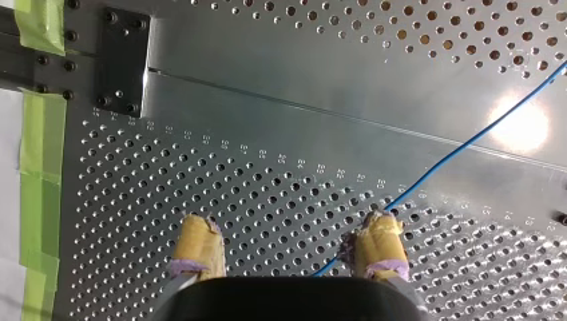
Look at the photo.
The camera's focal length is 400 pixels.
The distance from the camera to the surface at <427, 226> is 39 cm.
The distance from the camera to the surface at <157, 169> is 42 cm.
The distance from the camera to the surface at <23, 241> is 48 cm.
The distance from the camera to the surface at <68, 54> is 41 cm.
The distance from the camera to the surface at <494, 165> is 37 cm.
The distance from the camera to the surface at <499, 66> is 35 cm.
